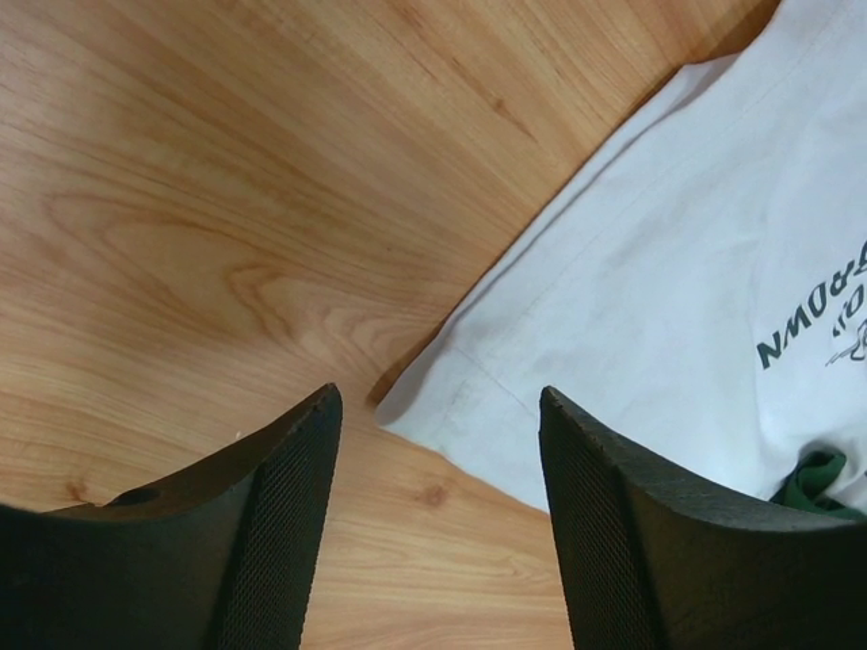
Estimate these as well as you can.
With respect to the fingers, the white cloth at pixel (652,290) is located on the right.
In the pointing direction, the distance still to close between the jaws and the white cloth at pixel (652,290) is 8 centimeters.
